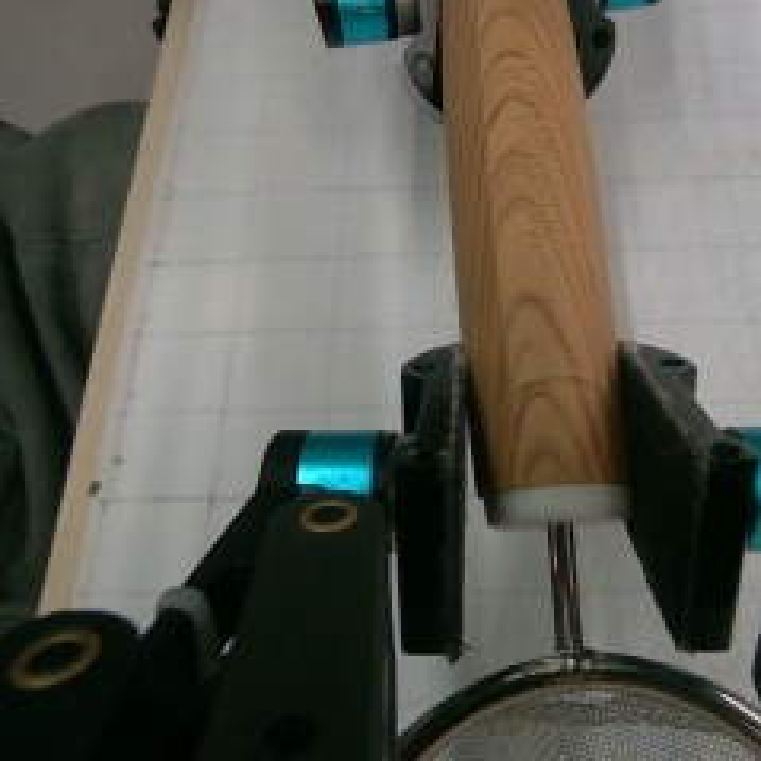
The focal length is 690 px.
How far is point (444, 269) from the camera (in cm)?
16.6
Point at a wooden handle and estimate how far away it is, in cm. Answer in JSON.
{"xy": [533, 291], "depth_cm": 8.5}
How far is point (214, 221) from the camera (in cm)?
17.4
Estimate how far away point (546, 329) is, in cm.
8.4
